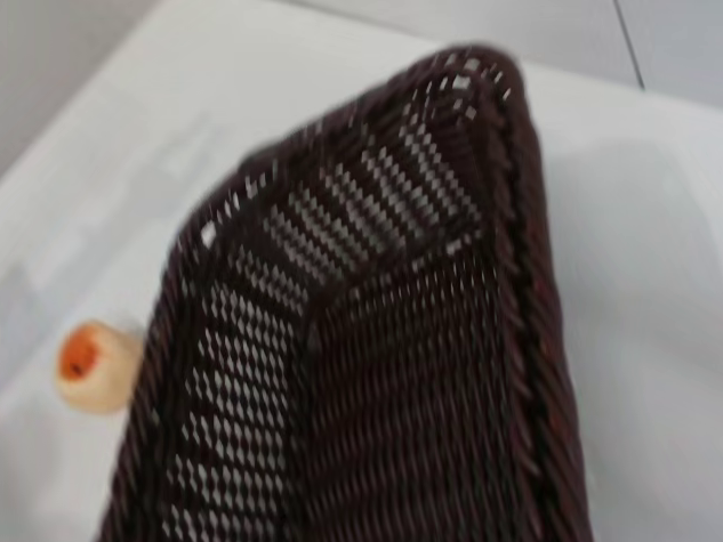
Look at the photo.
real distance the basket at [374, 363] to the pastry at [94, 363] (centimeters) = 17.0
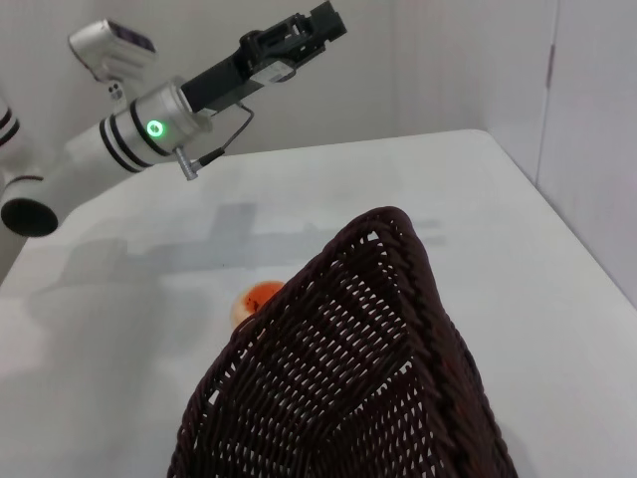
real distance the spot at [139, 395] to the spot at [241, 311] (centimeters) = 9.7
